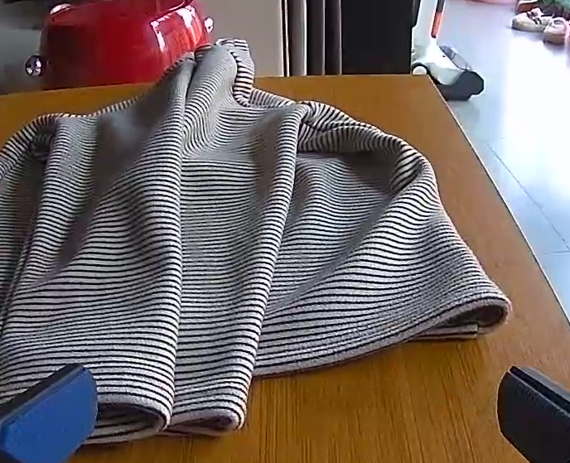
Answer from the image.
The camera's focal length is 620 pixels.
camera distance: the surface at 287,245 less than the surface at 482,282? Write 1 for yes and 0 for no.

0

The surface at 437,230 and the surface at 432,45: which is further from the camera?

surface at 432,45

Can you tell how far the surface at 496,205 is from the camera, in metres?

0.384

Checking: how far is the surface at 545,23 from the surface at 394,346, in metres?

3.024

